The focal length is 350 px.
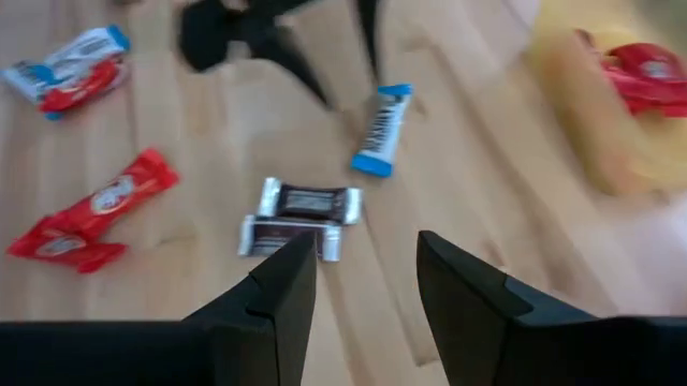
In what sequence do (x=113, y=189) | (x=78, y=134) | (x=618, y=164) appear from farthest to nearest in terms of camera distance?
(x=78, y=134)
(x=113, y=189)
(x=618, y=164)

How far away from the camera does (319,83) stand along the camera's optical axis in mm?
268

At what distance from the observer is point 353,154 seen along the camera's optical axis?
303 mm

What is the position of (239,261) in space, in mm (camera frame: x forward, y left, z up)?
(270, 79, -54)

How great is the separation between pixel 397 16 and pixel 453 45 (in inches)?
2.70

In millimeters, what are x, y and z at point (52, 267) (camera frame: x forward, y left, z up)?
(275, 230, -61)

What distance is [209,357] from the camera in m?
0.034

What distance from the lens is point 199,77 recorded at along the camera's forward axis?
349 mm

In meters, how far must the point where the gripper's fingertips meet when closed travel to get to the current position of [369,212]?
0.173

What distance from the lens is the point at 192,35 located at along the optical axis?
0.227m

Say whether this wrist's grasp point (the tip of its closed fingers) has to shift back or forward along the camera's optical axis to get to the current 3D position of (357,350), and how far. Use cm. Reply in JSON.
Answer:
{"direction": "forward", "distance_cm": 13.1}

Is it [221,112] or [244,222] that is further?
[221,112]

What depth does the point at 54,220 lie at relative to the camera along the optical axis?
0.888 feet

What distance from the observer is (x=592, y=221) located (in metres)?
0.269

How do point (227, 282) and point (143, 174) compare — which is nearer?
point (227, 282)

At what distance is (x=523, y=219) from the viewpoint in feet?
0.894

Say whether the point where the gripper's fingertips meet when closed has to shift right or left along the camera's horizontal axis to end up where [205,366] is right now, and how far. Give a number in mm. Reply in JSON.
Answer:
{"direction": "left", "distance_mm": 24}

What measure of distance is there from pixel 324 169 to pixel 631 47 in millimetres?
298

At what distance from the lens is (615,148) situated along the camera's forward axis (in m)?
0.245

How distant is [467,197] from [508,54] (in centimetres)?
16.4

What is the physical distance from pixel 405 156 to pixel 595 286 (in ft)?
0.558

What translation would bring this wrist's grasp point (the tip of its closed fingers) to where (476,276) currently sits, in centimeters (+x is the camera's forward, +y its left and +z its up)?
(-3.3, -1.9, 0.0)

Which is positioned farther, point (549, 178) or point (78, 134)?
point (78, 134)

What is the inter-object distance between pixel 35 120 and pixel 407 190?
361mm

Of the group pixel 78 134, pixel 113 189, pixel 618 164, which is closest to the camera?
pixel 618 164

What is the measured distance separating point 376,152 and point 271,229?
10.5cm

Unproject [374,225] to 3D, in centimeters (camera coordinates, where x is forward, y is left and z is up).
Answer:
(27.7, -2.5, -2.8)
